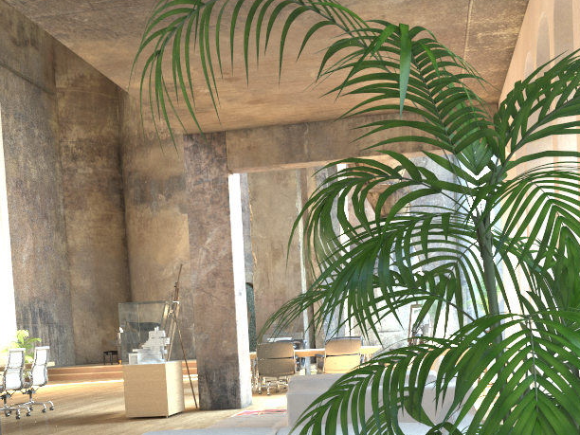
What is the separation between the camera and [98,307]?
26.8 m

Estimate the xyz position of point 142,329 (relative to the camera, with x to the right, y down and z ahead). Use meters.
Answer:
(-7.55, 5.66, 42.34)

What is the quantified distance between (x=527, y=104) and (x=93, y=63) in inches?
301

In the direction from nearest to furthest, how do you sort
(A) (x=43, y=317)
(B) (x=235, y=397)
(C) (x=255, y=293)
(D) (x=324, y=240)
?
(D) (x=324, y=240) → (B) (x=235, y=397) → (C) (x=255, y=293) → (A) (x=43, y=317)

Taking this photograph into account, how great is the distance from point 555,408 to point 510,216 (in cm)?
38

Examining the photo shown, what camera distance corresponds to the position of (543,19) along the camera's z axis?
23.7 feet

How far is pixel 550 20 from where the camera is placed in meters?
6.66

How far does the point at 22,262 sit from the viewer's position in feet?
77.4

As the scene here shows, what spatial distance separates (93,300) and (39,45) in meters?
7.82

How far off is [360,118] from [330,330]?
6.90 m

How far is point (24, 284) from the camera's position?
23527mm

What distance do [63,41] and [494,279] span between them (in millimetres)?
7094

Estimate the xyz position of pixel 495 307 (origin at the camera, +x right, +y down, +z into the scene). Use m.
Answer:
(0.44, 0.19, 1.77)

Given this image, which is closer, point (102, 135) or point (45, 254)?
point (45, 254)

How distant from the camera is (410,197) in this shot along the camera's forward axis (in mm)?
1855

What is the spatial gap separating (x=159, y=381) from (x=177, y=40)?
30.4 ft

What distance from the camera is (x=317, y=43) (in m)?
8.66

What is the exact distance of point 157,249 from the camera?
26.1m

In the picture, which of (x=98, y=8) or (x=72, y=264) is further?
(x=72, y=264)

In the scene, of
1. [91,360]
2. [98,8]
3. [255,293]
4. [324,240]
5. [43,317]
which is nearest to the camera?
[324,240]

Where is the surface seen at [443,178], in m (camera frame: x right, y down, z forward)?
(3.16, -0.76, 17.77)

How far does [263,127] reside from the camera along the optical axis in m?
11.8

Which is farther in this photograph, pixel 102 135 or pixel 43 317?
pixel 102 135
